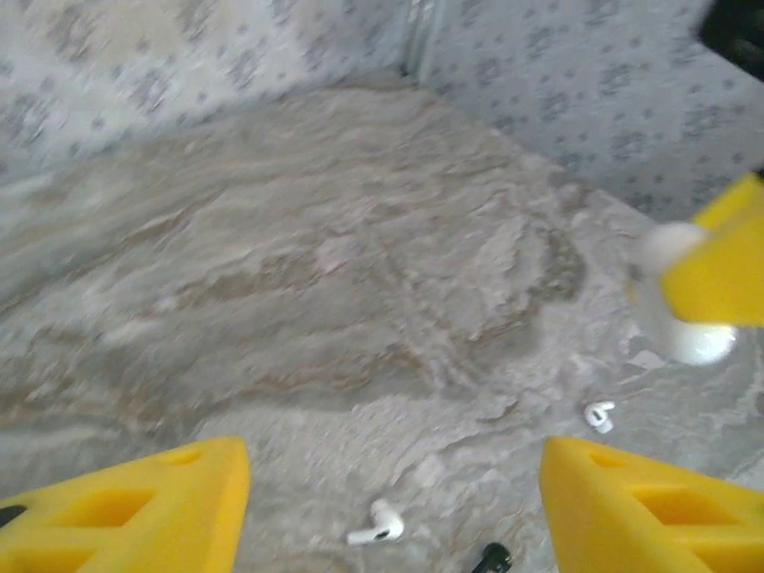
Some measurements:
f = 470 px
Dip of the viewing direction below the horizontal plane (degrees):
46°
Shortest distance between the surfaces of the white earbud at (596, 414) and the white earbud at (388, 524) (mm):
165 mm
